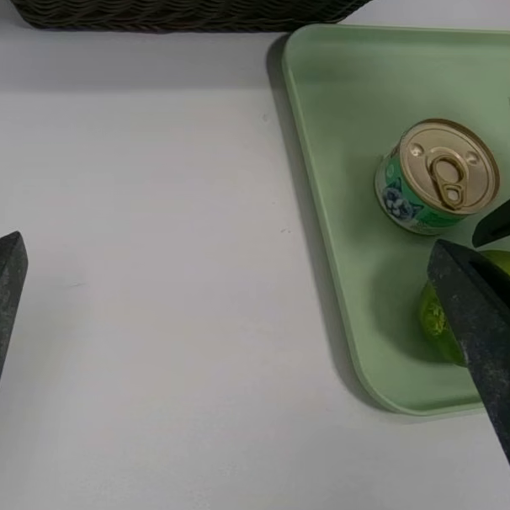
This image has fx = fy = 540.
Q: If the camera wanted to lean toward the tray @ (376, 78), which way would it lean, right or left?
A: Right
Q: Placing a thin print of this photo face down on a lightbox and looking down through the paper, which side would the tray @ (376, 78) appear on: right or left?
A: Left
